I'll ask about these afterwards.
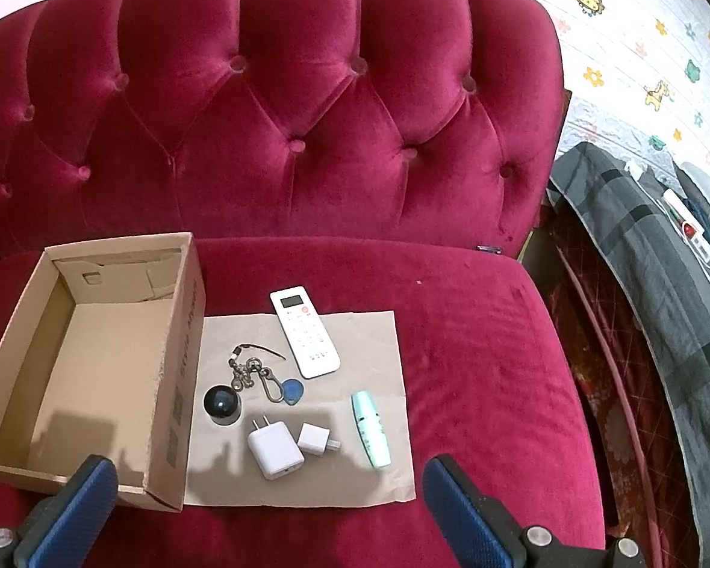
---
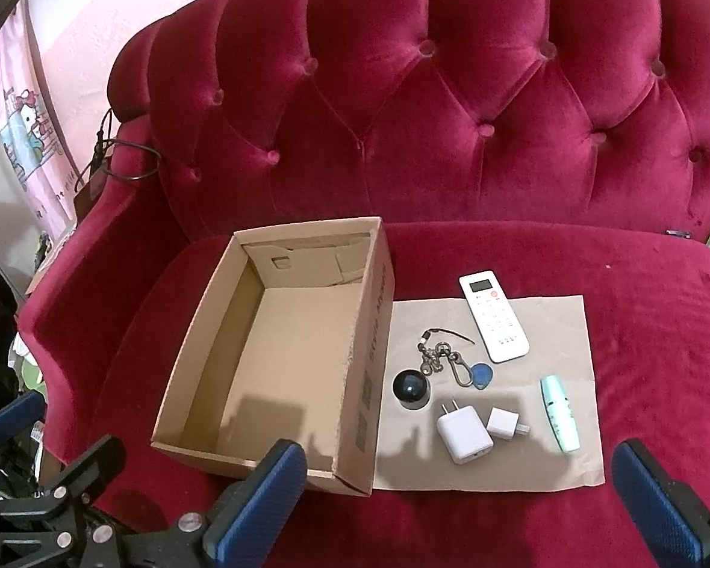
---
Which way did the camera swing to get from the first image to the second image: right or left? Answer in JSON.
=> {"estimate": "left"}
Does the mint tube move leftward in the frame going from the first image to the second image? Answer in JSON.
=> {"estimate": "no"}
